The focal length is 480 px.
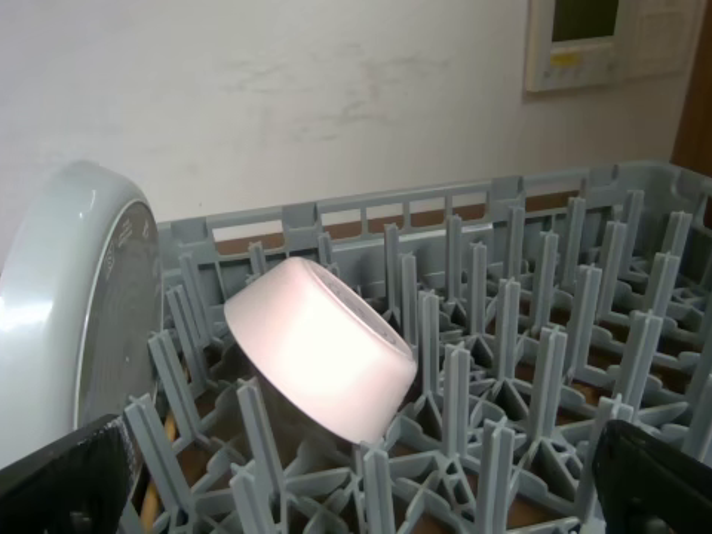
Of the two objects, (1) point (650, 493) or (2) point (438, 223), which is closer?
(1) point (650, 493)

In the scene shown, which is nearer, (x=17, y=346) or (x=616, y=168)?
(x=17, y=346)

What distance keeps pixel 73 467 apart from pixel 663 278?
393mm

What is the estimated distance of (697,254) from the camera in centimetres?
42.4

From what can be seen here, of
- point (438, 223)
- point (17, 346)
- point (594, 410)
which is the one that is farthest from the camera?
point (438, 223)

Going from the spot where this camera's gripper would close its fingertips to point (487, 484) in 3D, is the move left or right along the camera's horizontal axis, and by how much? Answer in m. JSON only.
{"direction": "right", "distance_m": 0.061}

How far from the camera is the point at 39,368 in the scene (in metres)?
0.162

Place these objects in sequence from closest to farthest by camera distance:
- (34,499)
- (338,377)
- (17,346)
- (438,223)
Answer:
(34,499)
(17,346)
(338,377)
(438,223)

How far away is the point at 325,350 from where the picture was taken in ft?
0.789

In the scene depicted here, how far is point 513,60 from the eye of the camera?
597 mm

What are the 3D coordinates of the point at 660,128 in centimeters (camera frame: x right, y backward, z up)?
(43.3, -67.7, 19.7)

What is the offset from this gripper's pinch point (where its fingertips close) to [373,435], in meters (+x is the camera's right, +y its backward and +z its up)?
(0.009, -0.159, -0.054)

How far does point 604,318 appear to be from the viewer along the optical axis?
1.304 ft

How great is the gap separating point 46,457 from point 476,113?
62.5 centimetres

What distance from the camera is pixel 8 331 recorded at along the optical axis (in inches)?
6.37

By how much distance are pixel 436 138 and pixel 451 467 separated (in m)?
0.449

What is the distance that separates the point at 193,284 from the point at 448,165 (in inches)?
14.95

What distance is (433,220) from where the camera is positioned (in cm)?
47.9

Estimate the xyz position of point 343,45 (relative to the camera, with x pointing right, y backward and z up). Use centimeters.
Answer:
(-1.5, -55.4, 25.7)

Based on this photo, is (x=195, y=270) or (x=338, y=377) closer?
(x=338, y=377)

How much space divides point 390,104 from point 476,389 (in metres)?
0.387

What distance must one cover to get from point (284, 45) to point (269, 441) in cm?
45.0

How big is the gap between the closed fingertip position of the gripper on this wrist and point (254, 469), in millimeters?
120

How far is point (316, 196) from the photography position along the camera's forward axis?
24.91 inches

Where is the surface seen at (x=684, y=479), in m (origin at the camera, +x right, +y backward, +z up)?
(0.048, -0.070, -0.031)

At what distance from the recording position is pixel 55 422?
0.537ft

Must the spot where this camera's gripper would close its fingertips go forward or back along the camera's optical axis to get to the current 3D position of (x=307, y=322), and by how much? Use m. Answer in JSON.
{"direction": "forward", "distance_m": 0.150}
